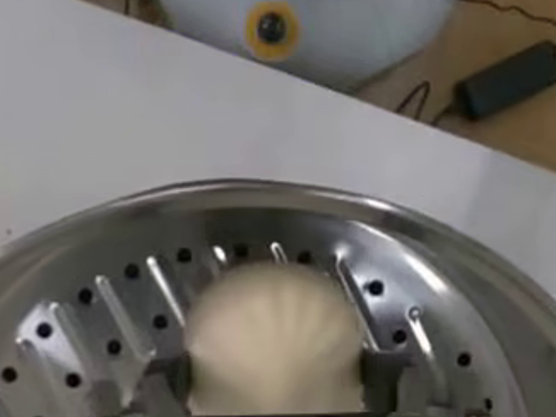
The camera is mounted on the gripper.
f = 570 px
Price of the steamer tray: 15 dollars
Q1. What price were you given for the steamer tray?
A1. 15 dollars

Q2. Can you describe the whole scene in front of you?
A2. A pale, pleated bun sits between my gripper's dark fingers above a round, shiny metal tray with holes and raised ridges. The tray rests on a white surface. Beyond its edge are a brownish area with a dark, block-shaped object and some cables, and a pale rounded object with a yellow ring around a dark centre.

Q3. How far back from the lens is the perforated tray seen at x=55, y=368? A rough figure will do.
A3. 236 mm

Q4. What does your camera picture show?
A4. It shows a pale, pleated bun between gripper fingers over a round metal steamer tray on a white surface.

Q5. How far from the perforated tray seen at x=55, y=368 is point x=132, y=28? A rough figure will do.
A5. 239 mm

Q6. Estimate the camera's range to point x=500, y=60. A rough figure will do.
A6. 1163 mm

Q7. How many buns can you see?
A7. I can see one bun.

